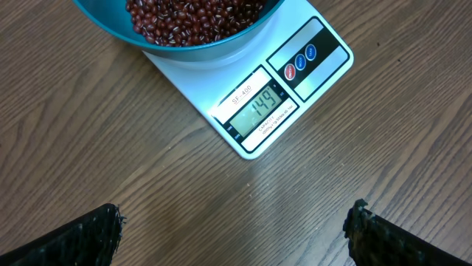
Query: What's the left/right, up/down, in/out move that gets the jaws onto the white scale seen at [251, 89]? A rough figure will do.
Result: right: 1in, then up: 0in, then forward: 6in
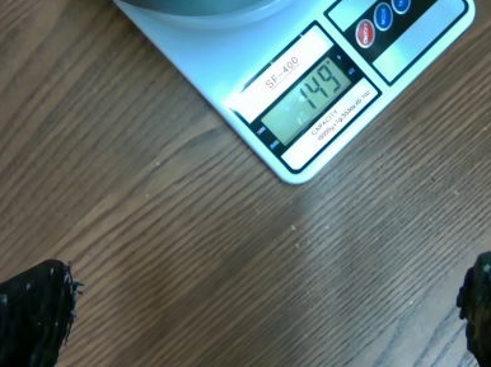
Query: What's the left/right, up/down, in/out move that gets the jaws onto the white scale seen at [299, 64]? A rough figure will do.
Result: right: 1in, then up: 0in, then forward: 6in
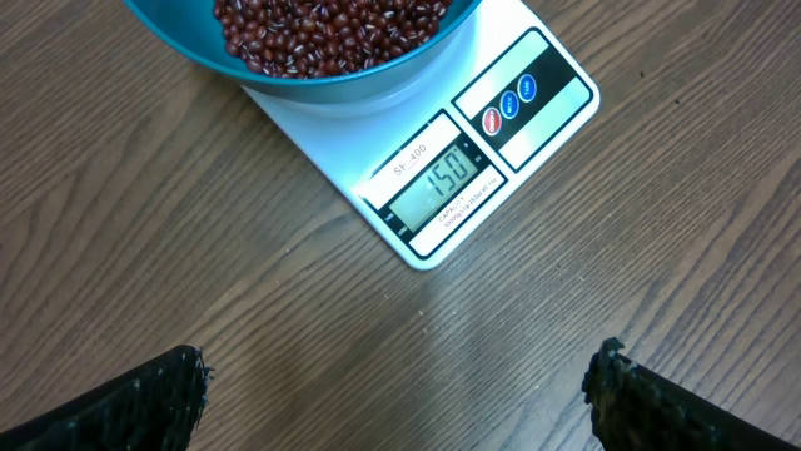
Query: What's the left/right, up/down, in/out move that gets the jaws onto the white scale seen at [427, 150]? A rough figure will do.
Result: right: 1in, then up: 0in, then forward: 6in
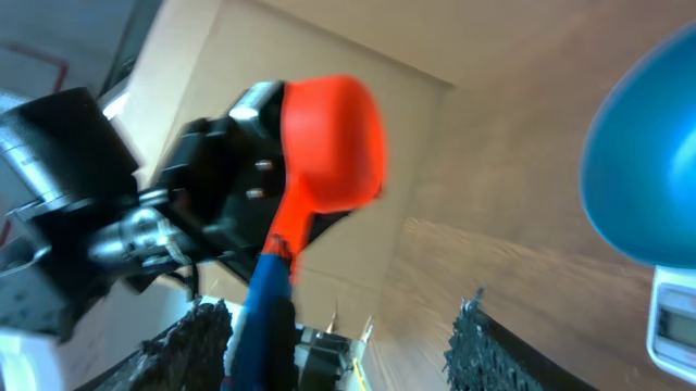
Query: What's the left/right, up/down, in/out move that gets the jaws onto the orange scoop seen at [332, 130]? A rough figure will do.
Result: left: 0in, then up: 1in, then forward: 3in
